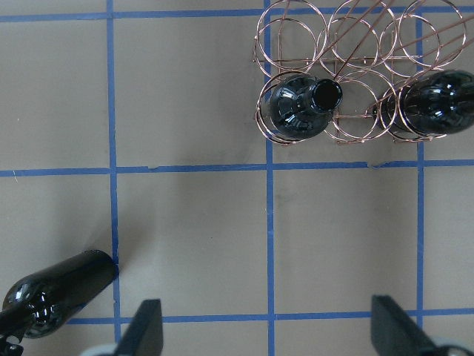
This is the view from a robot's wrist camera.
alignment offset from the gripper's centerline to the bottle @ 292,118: Right by 4.4 cm; up by 9.7 cm.
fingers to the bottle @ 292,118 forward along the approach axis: 21.3 cm.
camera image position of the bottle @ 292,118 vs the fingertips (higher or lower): Higher.
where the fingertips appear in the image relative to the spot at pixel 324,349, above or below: Above.
